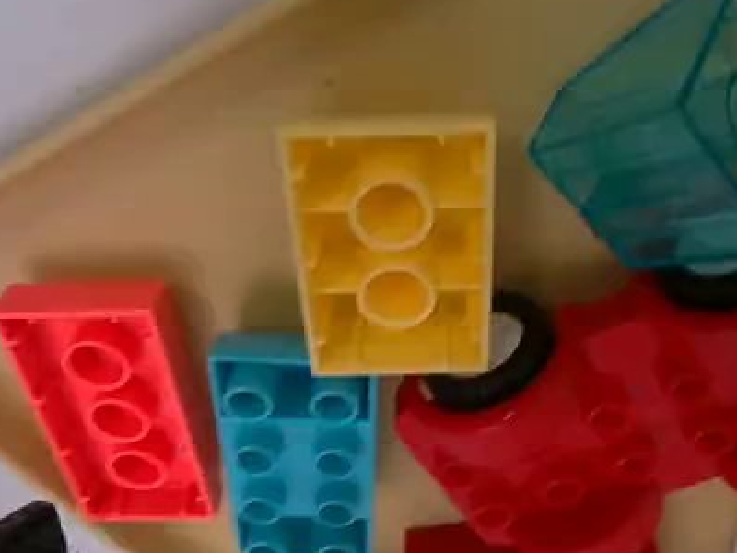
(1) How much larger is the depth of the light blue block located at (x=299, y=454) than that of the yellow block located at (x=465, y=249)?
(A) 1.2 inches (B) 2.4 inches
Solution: (A) 1.2 inches
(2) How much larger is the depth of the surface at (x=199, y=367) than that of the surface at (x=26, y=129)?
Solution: 1.1 inches.
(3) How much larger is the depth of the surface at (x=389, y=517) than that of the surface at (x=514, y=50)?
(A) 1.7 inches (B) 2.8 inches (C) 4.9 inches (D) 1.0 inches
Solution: (B) 2.8 inches
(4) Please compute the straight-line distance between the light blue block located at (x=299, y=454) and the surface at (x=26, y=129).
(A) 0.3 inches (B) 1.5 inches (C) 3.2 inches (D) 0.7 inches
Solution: (C) 3.2 inches
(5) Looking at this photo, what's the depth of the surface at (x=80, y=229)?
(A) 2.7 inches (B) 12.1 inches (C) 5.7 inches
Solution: (C) 5.7 inches
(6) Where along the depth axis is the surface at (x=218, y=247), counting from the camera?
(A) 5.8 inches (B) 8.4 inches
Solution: (A) 5.8 inches
